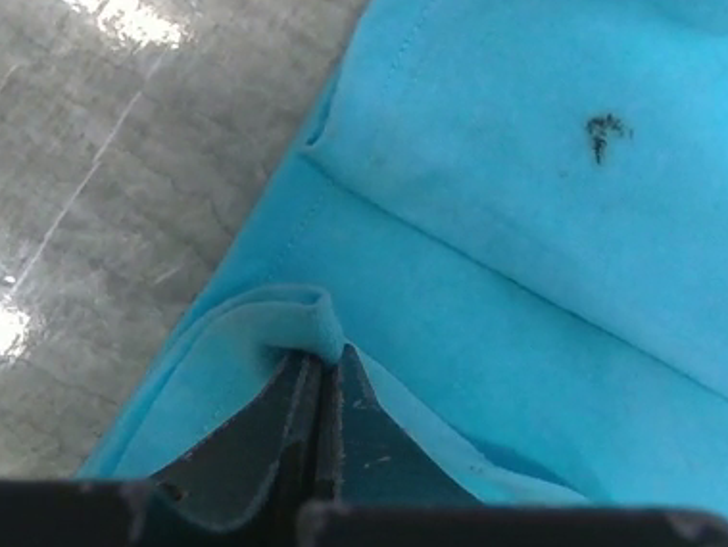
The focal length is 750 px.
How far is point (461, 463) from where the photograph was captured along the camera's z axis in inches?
7.38

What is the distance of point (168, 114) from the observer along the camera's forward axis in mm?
158

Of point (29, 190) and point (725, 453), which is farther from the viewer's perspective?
point (725, 453)

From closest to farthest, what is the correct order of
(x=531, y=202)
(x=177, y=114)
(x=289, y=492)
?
(x=289, y=492), (x=177, y=114), (x=531, y=202)

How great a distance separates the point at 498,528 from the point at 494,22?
154 mm

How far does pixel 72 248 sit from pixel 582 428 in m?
0.135

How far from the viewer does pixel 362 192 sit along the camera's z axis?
0.168 meters

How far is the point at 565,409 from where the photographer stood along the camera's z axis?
19.7 cm

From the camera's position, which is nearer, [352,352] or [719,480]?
[352,352]

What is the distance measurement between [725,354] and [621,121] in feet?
0.241

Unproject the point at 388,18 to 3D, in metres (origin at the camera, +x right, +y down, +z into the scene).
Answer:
(0.005, -0.056, 0.163)

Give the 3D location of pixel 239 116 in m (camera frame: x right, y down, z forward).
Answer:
(-0.027, -0.034, 0.162)

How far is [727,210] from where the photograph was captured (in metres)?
0.196

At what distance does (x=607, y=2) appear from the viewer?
0.566 feet

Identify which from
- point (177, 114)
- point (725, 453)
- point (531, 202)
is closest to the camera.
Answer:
point (177, 114)

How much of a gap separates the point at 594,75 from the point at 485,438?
0.094 meters

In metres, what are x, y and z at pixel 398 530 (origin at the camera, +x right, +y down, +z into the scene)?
(0.002, 0.011, 0.033)

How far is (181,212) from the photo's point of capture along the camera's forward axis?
16.3 centimetres

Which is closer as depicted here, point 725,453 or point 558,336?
point 558,336

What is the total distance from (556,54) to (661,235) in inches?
2.16

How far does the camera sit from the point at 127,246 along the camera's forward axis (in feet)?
0.531

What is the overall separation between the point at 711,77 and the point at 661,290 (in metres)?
0.055

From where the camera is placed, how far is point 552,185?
180mm
